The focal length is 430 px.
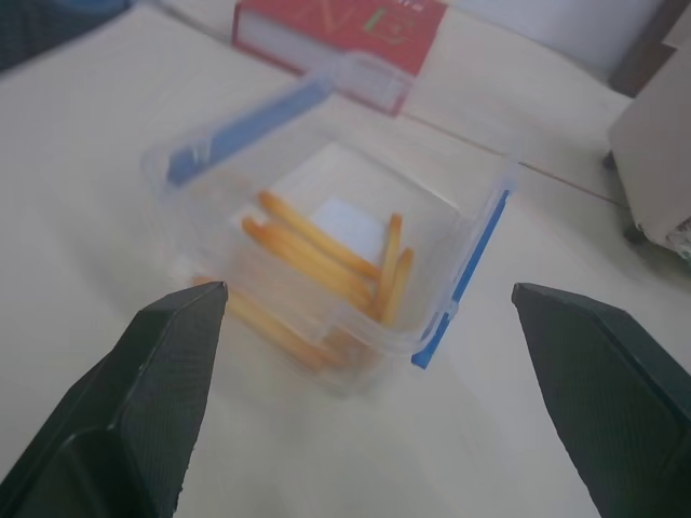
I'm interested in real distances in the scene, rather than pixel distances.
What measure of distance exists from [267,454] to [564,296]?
0.12 metres

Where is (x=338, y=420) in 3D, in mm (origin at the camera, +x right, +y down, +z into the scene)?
(-3, 63, 166)

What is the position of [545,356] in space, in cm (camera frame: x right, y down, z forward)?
(4.1, 2.0, 8.7)

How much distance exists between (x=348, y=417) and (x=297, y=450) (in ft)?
0.08

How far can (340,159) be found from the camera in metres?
0.27

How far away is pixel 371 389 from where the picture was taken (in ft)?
0.58

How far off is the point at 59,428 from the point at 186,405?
22mm

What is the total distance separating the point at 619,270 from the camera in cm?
27.9

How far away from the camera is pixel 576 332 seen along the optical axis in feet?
0.25

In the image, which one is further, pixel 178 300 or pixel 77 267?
pixel 77 267

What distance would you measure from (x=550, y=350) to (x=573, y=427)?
1.5 centimetres

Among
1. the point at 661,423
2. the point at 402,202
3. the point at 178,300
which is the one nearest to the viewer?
the point at 661,423

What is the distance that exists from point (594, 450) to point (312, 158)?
0.22m

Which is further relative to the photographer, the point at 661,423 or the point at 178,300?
the point at 178,300

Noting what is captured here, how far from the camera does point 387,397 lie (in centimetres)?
17.5

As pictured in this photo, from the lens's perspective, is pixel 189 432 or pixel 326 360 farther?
pixel 326 360

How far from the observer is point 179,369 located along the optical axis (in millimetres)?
72

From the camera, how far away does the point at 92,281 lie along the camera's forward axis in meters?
0.17

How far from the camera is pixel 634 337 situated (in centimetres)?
6.8

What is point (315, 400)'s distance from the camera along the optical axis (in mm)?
168

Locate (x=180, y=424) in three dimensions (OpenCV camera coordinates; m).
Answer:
(-0.028, 0.028, 0.073)

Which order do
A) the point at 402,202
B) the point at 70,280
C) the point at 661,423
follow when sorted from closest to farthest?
the point at 661,423, the point at 70,280, the point at 402,202

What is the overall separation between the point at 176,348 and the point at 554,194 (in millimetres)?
307
